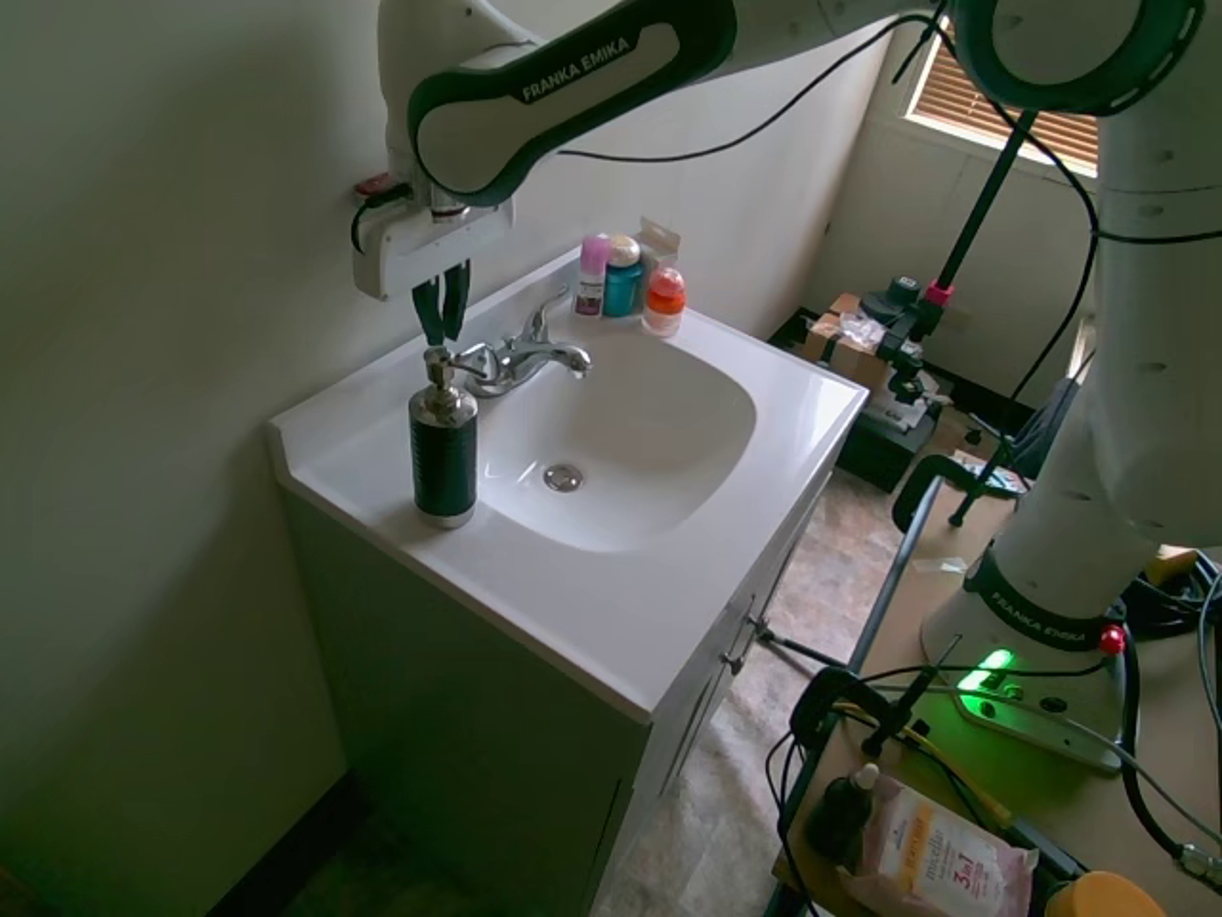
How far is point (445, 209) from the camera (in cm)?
71.0
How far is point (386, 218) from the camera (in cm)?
68.8
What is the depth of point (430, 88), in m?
0.56
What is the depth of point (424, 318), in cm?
81.3
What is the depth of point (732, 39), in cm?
50.4
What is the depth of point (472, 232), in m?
0.78
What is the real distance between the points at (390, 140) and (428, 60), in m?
0.09
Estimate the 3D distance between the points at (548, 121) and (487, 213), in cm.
26.4
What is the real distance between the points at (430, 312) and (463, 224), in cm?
9.8
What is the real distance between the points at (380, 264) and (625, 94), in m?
0.29
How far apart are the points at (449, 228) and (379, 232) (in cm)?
9.3
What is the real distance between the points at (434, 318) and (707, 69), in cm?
40.6
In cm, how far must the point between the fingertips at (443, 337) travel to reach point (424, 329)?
3.1
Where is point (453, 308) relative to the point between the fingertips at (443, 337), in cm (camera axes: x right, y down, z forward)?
1.4, -2.9, -1.6
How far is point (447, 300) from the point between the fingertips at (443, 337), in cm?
4.2
